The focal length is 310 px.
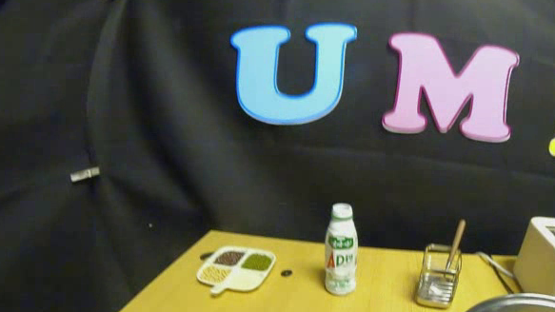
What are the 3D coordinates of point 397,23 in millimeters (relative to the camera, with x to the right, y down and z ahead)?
(284, -425, 714)

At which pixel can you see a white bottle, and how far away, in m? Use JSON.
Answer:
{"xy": [340, 250], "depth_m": 0.528}

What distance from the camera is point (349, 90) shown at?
77.6 cm

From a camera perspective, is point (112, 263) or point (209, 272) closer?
point (209, 272)

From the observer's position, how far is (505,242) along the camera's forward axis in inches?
26.87

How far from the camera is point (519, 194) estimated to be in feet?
2.201

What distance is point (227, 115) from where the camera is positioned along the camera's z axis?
858 mm

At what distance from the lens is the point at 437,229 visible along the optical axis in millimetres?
745

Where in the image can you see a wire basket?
(438,289)

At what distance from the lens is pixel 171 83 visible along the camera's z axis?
2.867 feet

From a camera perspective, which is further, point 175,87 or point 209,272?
point 175,87

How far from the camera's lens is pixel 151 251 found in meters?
0.937

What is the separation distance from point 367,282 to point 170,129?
0.723 m

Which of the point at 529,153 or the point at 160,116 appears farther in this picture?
the point at 160,116

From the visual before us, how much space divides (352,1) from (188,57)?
19.36 inches

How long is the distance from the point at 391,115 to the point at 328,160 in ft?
0.710

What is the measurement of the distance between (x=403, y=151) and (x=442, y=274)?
0.405 m

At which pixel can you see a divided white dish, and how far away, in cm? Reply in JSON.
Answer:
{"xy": [237, 268], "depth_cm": 64.4}

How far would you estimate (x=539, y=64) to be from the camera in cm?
59.5

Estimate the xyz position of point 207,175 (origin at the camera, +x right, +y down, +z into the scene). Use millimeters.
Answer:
(-208, 57, 880)
